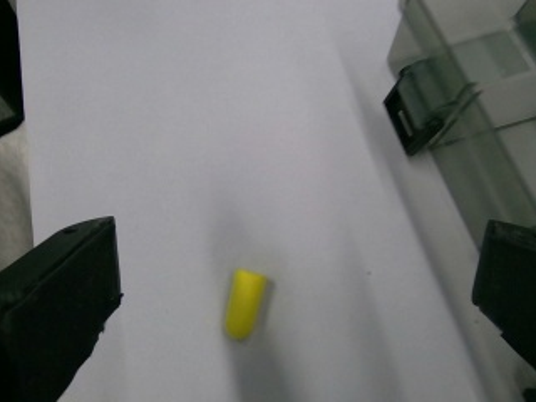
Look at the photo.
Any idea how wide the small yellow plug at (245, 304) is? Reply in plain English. To fit around the small yellow plug at (245, 304), the fingers should spread 1.2 centimeters.
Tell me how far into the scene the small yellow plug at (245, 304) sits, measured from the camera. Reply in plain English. Along the camera's viewing axis, the small yellow plug at (245, 304) is 13.2 centimeters out.
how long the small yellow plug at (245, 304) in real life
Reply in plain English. The estimated length of the small yellow plug at (245, 304) is 2.5 centimeters.
